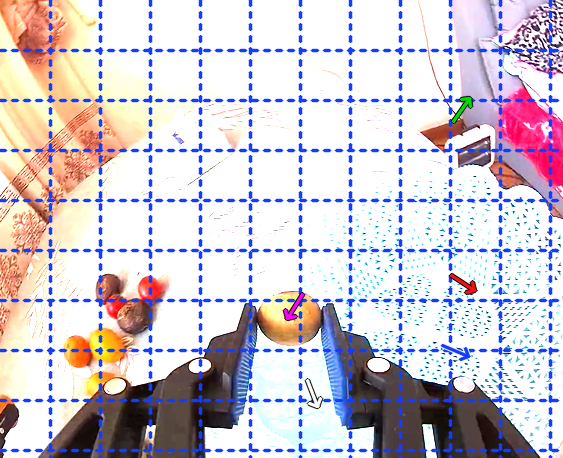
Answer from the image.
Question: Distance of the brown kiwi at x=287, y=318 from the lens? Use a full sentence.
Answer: Looking through the camera, the brown kiwi at x=287, y=318 is about 10.9 centimetres away.

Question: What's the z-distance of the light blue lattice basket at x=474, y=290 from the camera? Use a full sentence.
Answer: Looking through the camera, the light blue lattice basket at x=474, y=290 is about 16.2 centimetres away.

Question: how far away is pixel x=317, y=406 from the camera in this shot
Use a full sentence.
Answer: The estimated depth of pixel x=317, y=406 from the camera is 14.4 centimetres.

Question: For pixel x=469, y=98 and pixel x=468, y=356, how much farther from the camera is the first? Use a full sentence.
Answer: In this image, pixel x=469, y=98 is behind pixel x=468, y=356 by roughly 101.2 centimetres.

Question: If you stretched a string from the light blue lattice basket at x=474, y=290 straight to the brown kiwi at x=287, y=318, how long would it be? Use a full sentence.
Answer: The real-world distance between the light blue lattice basket at x=474, y=290 and the brown kiwi at x=287, y=318 is approximately 14.3 centimetres.

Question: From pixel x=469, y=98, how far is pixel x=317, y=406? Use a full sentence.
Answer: The Euclidean distance from pixel x=469, y=98 to pixel x=317, y=406 measures 161.1 centimetres.

